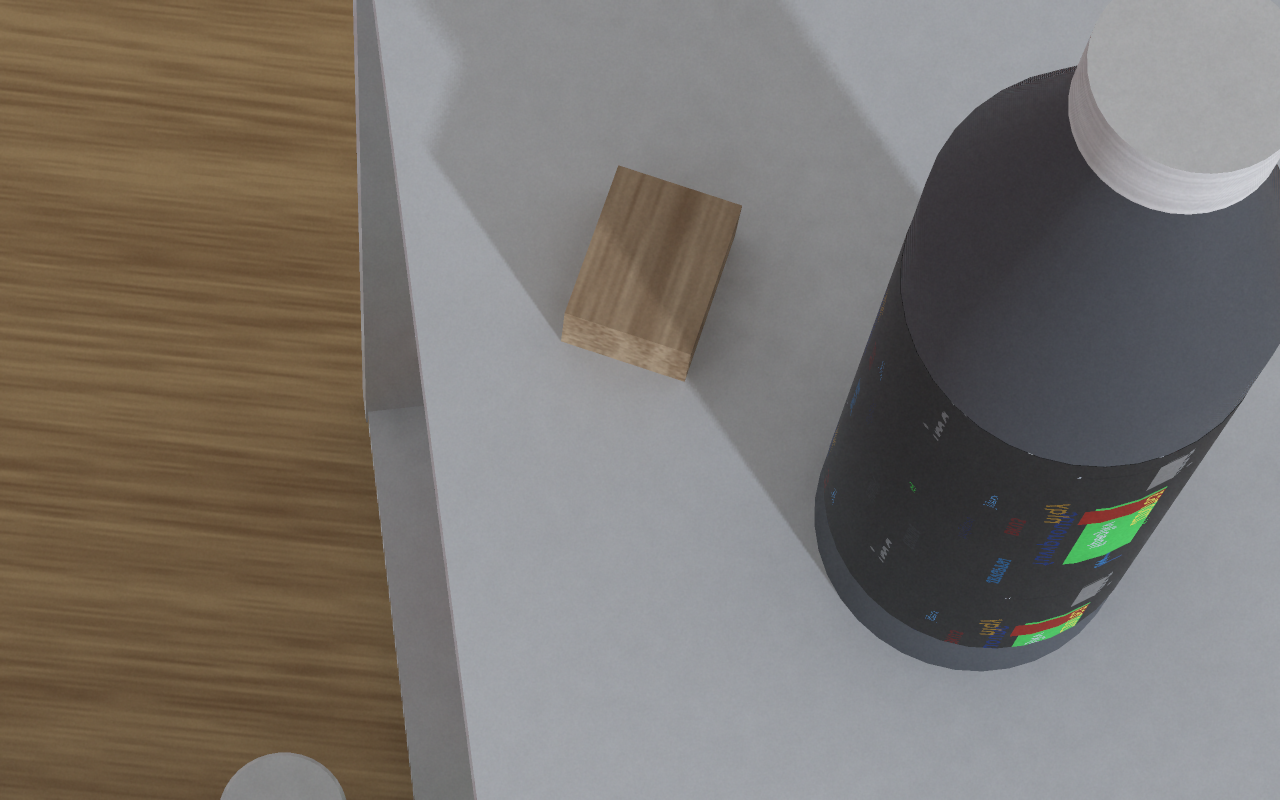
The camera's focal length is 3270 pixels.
What's the range from the camera to the surface at x=411, y=397?
a. 934 mm
b. 1479 mm
-> a
In this image, which is closer: the bottle at x=1061, y=336 or the block at x=650, y=273?
a. the block
b. the bottle
-> b
Check whether the distance from the camera to the surface at x=482, y=339 is below 270 mm.
a. No
b. Yes
-> a
Is it the surface at x=497, y=176 or the surface at x=411, y=613 that's farther from the camera?
a. the surface at x=497, y=176
b. the surface at x=411, y=613
-> b
